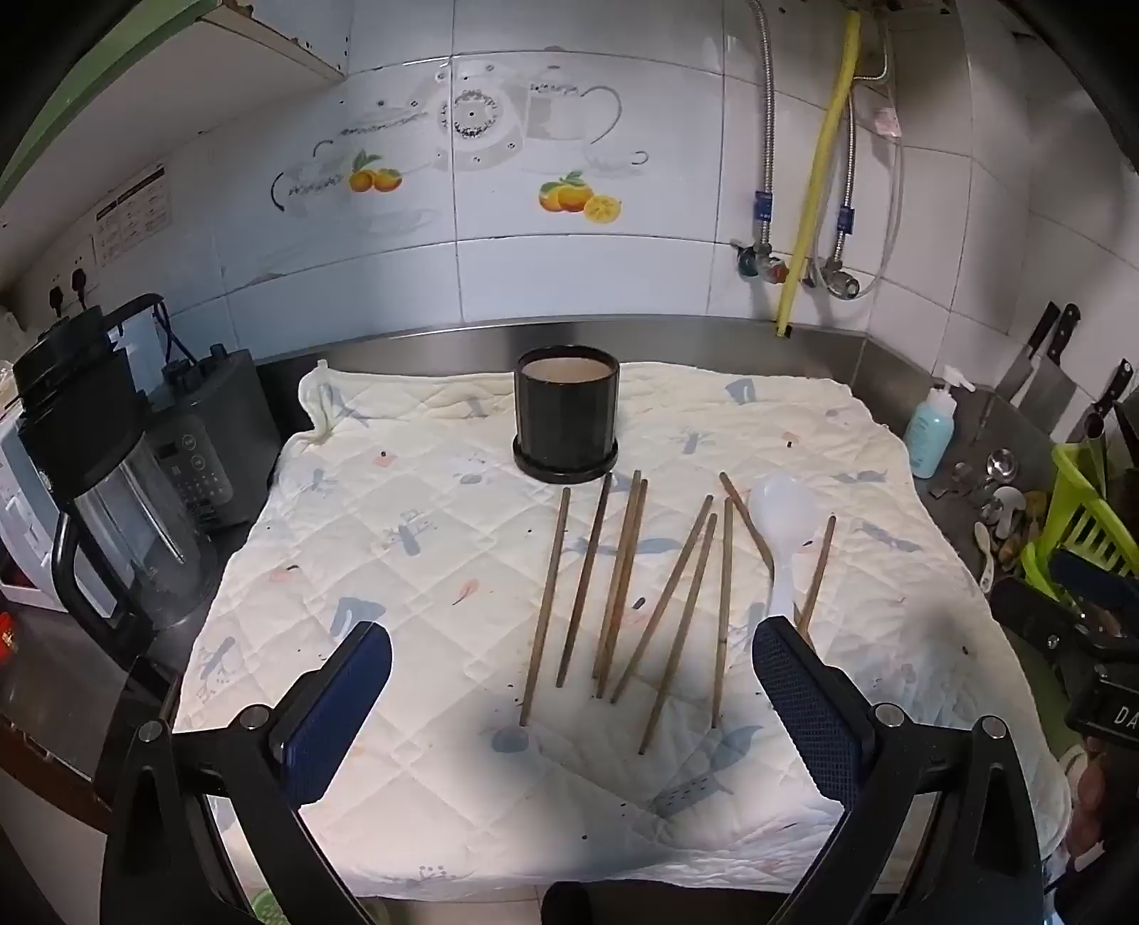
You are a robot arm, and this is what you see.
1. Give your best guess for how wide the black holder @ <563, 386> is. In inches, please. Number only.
3.8
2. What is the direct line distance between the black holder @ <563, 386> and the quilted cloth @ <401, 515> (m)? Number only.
0.195
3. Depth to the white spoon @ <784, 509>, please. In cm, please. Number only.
40.4
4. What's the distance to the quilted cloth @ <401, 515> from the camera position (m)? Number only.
0.399
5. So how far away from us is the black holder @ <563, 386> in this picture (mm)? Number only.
377
